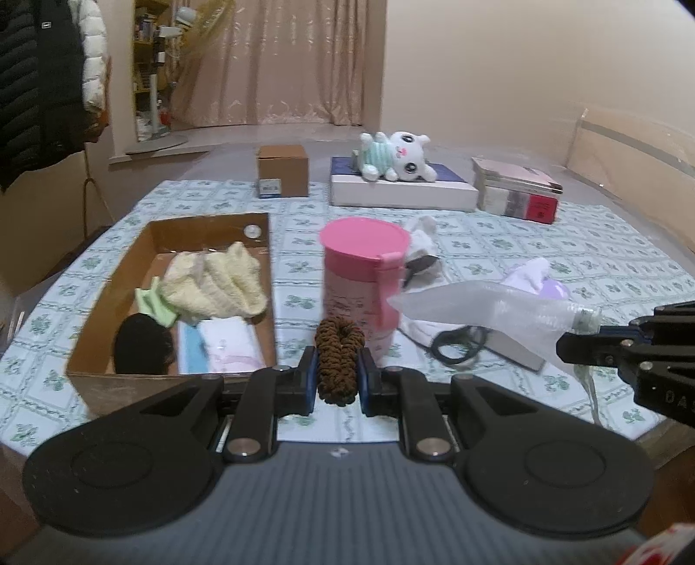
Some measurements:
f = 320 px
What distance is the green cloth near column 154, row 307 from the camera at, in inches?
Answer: It's about 14.1 in away.
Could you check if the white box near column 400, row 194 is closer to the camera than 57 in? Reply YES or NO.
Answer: YES
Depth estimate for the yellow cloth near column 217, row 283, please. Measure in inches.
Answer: The yellow cloth near column 217, row 283 sits about 14.8 in away.
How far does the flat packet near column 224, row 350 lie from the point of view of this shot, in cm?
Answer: That's 30.4 cm.
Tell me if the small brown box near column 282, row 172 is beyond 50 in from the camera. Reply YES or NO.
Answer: NO
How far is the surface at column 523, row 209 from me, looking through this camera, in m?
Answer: It's 0.737 m away.
